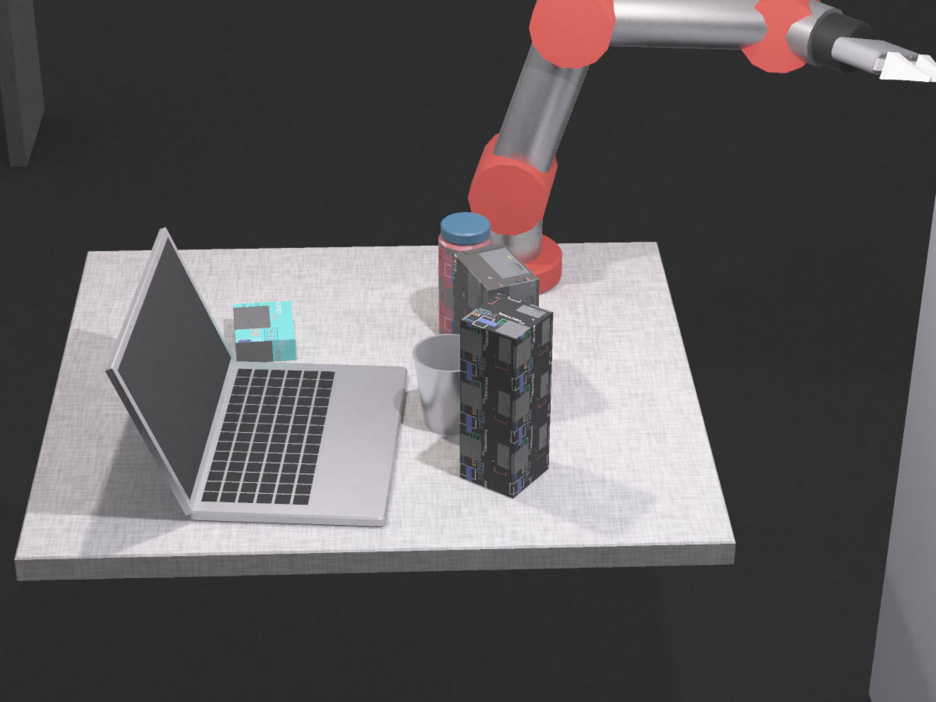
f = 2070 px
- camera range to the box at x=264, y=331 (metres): 2.41
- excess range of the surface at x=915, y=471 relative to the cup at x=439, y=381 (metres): 0.56
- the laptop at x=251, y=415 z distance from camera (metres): 2.29
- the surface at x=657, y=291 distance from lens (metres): 2.56
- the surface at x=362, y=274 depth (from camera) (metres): 2.60
